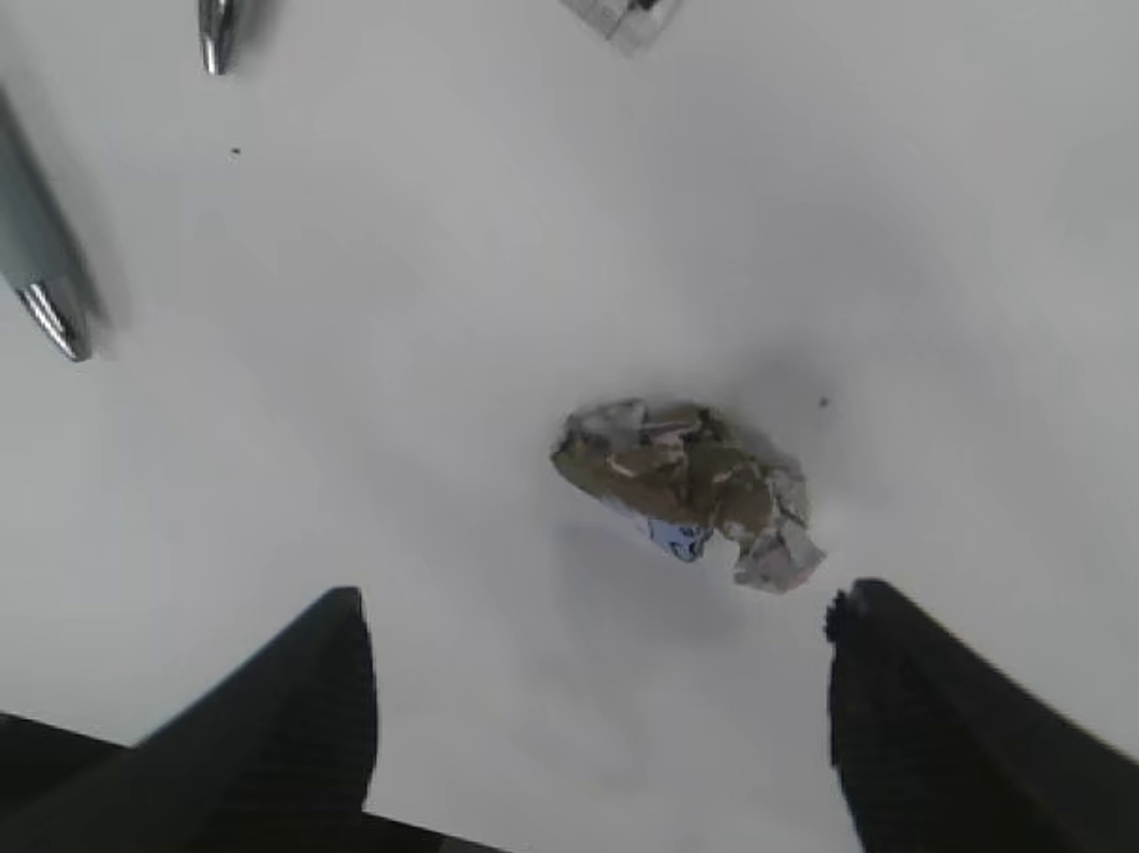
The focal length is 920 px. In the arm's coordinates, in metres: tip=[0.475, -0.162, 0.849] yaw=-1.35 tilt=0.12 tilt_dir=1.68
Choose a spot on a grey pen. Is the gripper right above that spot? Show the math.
Grey pen: at (40, 264)
Going straight down, the gripper lands at: (623, 459)
Gap right in the picture ≈ -0.107 m
Gap up in the picture ≈ 0.028 m
Picture right, in the arm's axes = (cos(yaw), sin(yaw)) = (cos(-1.35), sin(-1.35)) = (0.219, -0.976)
Picture up, in the arm's axes = (-sin(yaw), cos(yaw)) = (0.976, 0.219)
Move = gap right × picture right + gap up × picture up = -0.107 × (0.219, -0.976) + 0.028 × (0.976, 0.219) = (0.004, 0.111) m
Goal = tip + move = (0.475, -0.162) + (0.004, 0.111) = (0.479, -0.051) m
Distance to move = √(0.004² + 0.111²) = 0.111 m
Lined up (within 0.02 m)? 0.111 ≥ 0.02, so no
